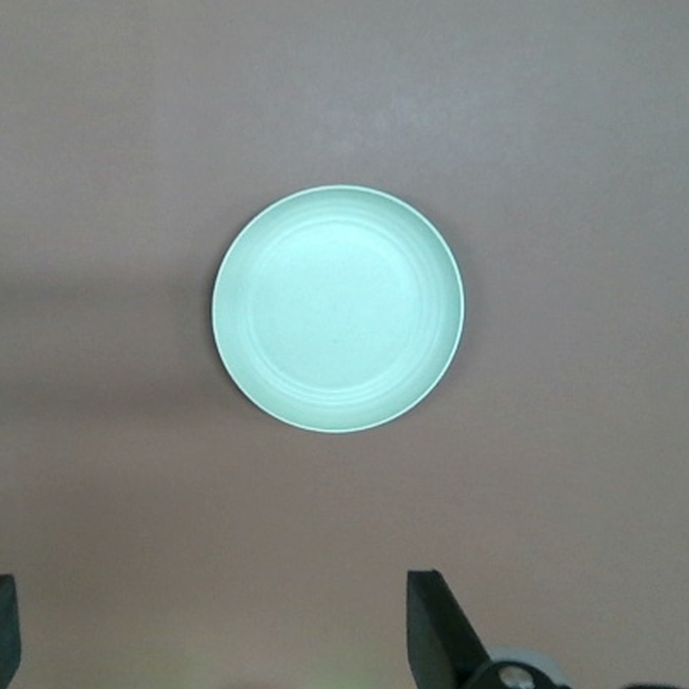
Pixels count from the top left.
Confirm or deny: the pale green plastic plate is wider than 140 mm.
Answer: Yes
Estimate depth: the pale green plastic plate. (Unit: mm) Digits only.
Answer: 602
